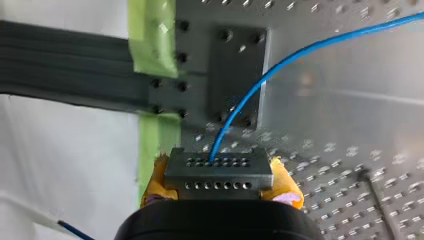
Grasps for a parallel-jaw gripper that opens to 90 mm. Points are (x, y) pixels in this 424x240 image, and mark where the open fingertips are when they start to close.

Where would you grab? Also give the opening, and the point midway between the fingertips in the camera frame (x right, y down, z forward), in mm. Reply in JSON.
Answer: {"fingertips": [[245, 76], [267, 97]], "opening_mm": 27, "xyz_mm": [38, -36, 265]}

